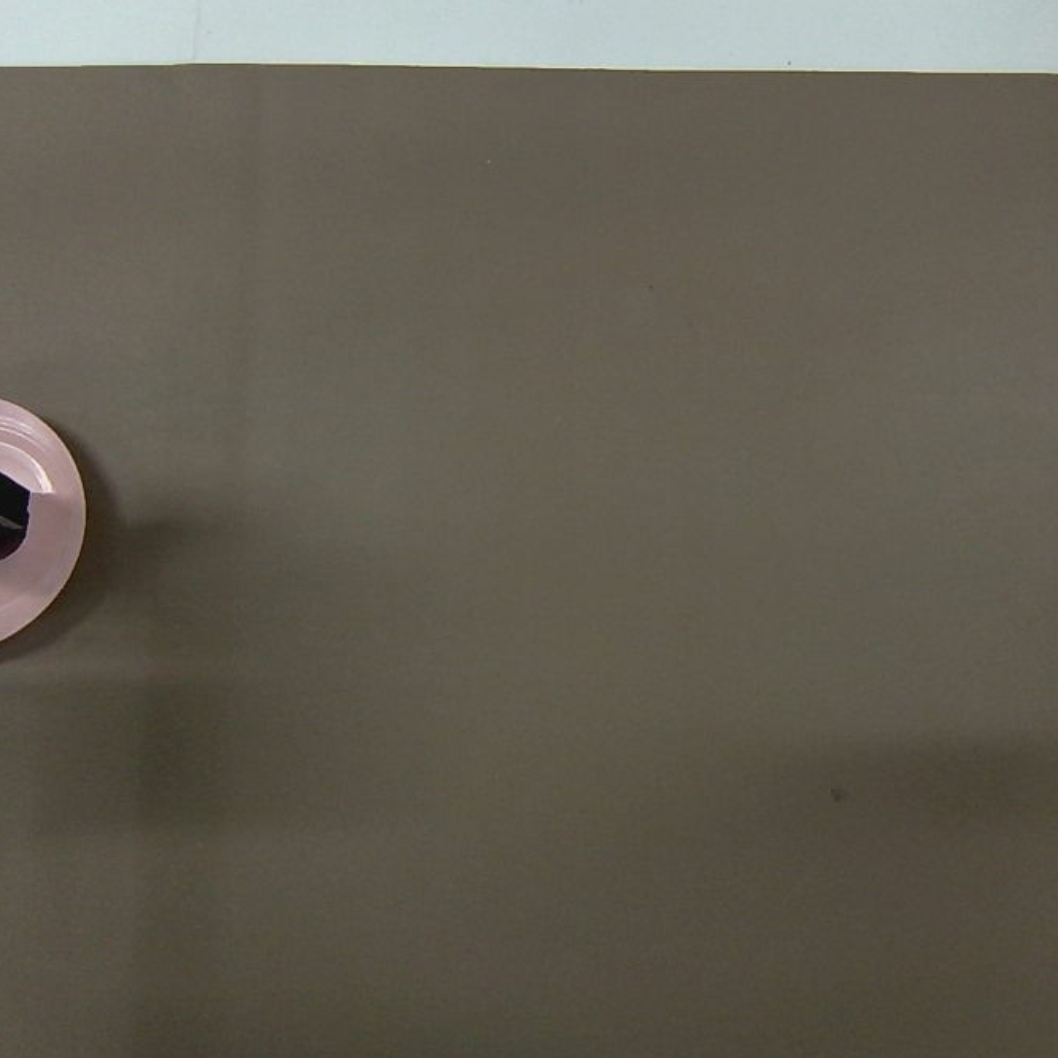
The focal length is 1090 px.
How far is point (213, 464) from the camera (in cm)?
88.0
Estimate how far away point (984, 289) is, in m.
0.905
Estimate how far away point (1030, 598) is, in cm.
87.5
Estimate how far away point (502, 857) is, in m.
0.845
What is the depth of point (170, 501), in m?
0.865
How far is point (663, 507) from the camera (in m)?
0.883
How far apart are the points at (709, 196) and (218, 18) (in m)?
0.449
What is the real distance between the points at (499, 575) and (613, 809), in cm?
20.4
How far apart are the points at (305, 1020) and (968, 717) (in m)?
0.558
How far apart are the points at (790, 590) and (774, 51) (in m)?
0.464
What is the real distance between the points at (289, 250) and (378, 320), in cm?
9.4
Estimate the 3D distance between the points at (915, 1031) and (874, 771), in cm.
19.4
